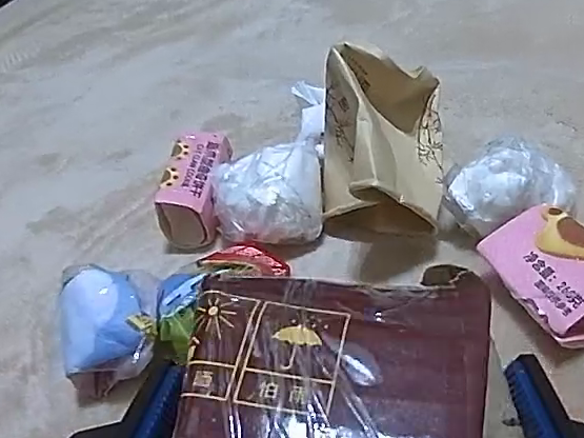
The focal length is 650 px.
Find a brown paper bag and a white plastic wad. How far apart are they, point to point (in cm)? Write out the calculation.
Brown paper bag: pixel (383, 159), depth ≈ 26.2 cm
White plastic wad: pixel (267, 198), depth ≈ 28.6 cm
Difference across the image ≈ 5.2 cm
Depth difference = 28.6 - 26.2 = 2.4 cm
Distance = √(difference across the image² + depth difference²) = √(5.2² + 2.4²) = 5.7 cm
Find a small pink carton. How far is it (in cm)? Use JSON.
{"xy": [195, 188], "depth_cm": 31.0}
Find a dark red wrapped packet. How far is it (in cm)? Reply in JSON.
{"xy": [335, 411], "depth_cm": 9.7}
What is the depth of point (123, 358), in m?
0.234
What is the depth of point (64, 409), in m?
0.243
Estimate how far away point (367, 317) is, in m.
0.108
